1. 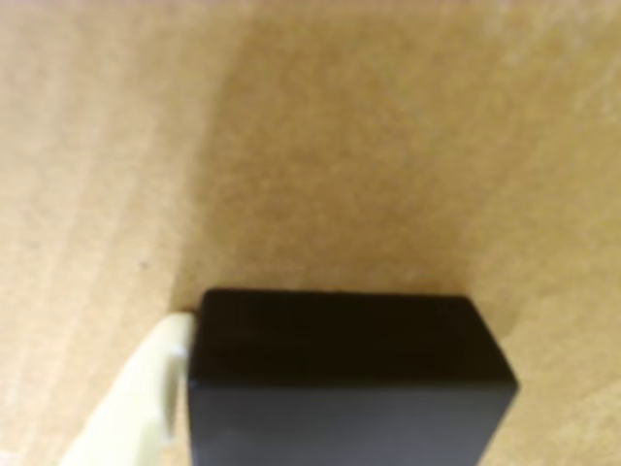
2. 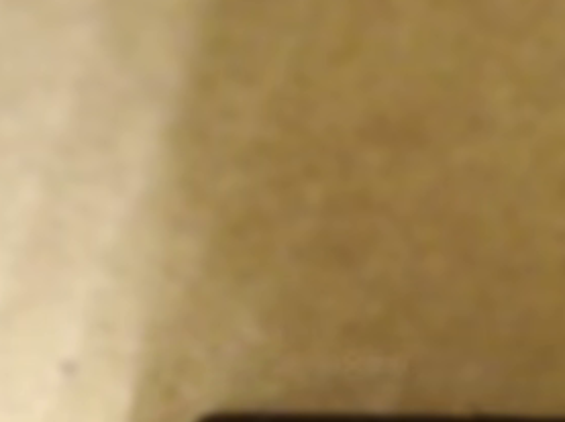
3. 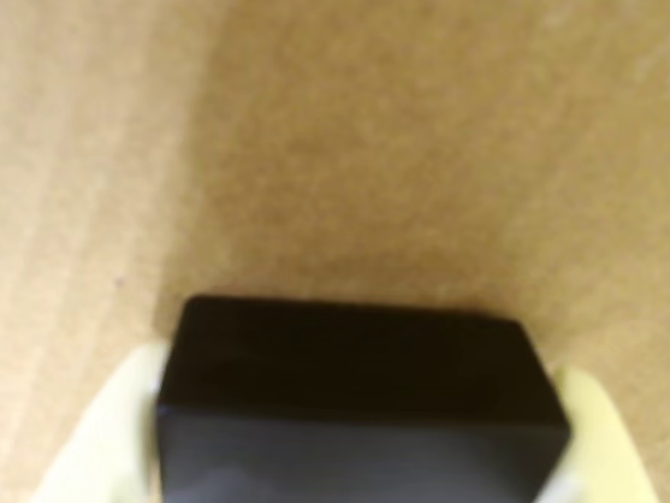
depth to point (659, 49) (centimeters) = 9.8
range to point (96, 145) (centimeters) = 9.7
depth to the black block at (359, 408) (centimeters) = 9.7
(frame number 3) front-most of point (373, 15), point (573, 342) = point (373, 15)
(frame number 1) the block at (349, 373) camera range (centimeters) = 9.7
